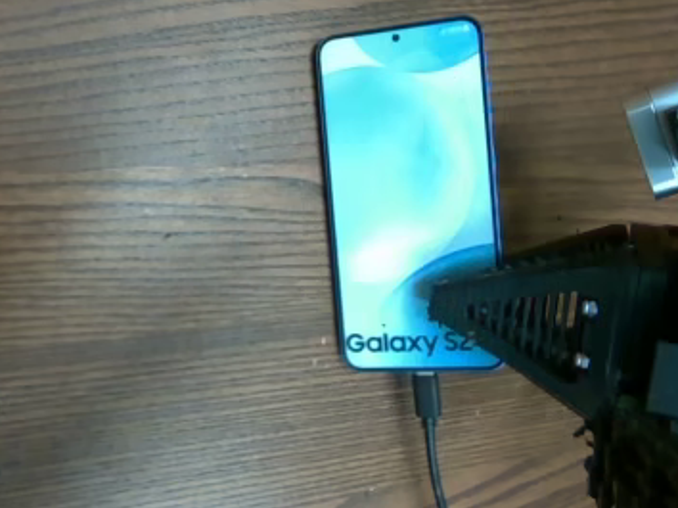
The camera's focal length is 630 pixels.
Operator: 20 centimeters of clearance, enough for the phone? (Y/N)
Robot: Y.
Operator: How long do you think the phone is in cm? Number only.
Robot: 16.1
